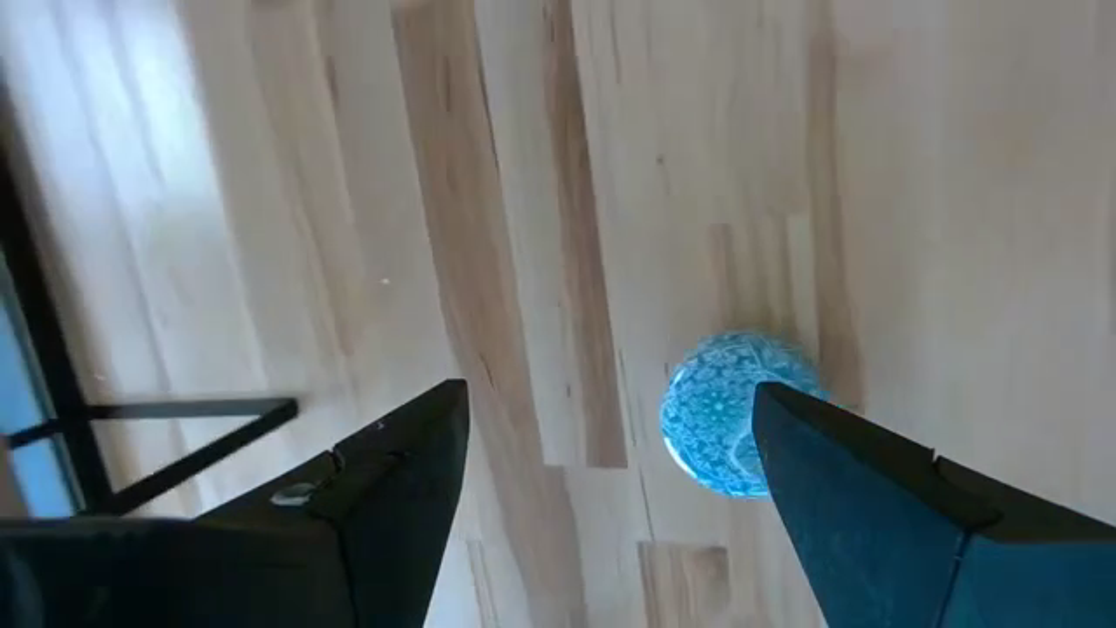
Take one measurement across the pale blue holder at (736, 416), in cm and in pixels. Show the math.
True size: about 6.7 cm
Edges: (692, 477), (777, 338)
Size in the image = sqrt((777 - 692)^2 + (477 - 338)^2) = 163 px
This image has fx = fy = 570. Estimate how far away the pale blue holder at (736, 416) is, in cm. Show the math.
Distance from the camera = focal length * true size / size in the image = 570 * 6.7 / 163 = 23.4 cm
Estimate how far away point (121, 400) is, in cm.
42.1
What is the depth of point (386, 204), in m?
0.309
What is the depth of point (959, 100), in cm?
21.5
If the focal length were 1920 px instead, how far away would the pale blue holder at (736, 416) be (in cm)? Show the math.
Distance from the camera = focal length * true size / size in the image = 1920 * 6.7 / 163 = 78.9 cm
